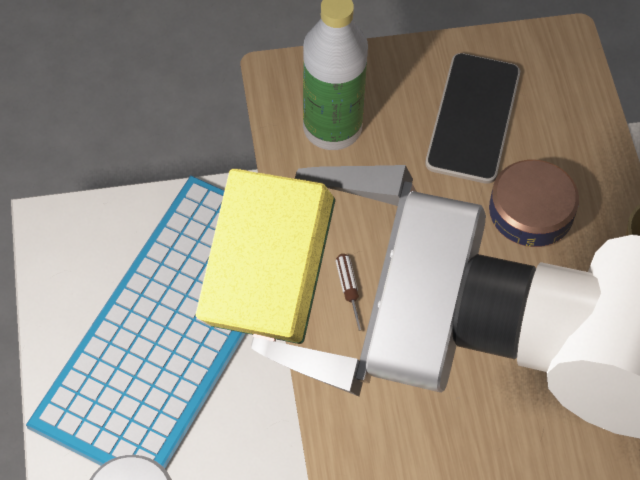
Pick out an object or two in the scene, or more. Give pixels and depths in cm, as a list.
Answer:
- bottle (334, 77): 133.4 cm
- sponge (266, 255): 93.5 cm

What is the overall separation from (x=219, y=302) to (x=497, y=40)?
684 mm

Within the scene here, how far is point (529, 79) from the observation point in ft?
4.886

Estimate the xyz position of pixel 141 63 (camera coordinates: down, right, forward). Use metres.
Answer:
(-0.298, -0.301, 2.378)

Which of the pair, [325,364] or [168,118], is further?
[168,118]

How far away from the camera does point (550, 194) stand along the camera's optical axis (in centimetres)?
137.7

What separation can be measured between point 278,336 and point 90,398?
0.401 metres

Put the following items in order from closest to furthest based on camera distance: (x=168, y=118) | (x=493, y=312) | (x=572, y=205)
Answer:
(x=493, y=312) → (x=572, y=205) → (x=168, y=118)

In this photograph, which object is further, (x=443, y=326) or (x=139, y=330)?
(x=139, y=330)

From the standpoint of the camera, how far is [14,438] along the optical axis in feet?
6.685

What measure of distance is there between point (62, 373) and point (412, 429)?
1.067ft

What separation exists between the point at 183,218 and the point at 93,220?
93 millimetres

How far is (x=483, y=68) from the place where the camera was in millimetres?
1485

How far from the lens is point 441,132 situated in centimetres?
144.4

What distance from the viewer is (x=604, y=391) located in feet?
2.845

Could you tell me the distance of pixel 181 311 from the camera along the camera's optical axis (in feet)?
4.353

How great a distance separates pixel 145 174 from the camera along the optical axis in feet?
7.438

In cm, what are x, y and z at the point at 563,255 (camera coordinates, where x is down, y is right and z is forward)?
(1.5, 23.9, 138.3)
